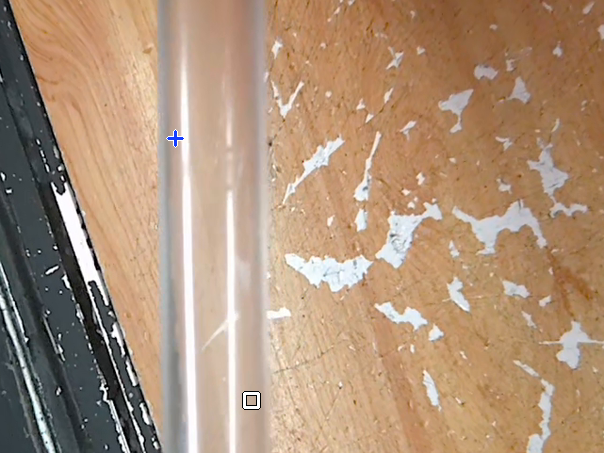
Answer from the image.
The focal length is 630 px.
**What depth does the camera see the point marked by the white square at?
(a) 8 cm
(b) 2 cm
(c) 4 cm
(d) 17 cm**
a

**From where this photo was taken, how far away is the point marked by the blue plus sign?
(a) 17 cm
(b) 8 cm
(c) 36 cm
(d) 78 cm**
b

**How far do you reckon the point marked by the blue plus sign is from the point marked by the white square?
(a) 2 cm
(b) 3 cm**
b

